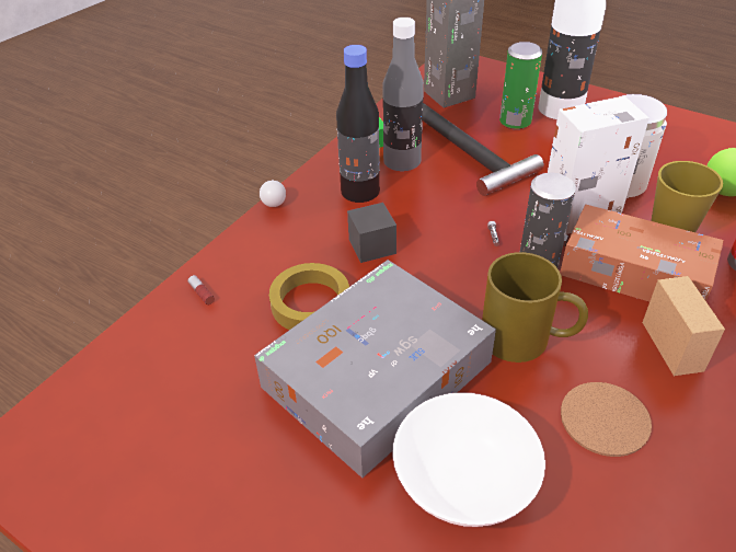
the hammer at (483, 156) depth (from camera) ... 44 in.
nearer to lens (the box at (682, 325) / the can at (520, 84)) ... The box.
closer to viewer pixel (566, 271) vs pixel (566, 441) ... Pixel (566, 441).
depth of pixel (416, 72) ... 41 in.
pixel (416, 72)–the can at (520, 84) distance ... 8 in.
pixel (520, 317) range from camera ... 32 in.
